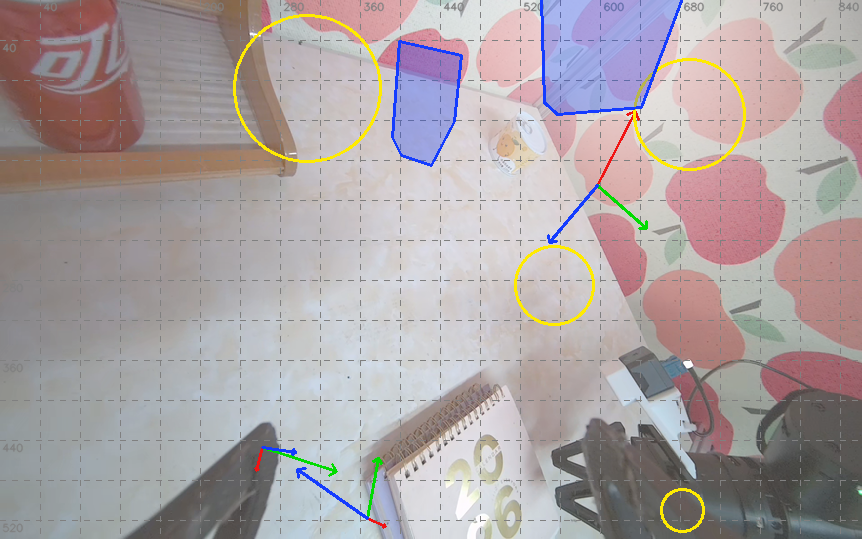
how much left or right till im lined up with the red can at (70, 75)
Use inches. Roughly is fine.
Left: 7 inches.
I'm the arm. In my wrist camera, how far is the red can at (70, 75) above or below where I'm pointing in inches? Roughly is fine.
Up: 4 inches.
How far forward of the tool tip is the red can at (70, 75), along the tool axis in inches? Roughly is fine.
About 5 inches.
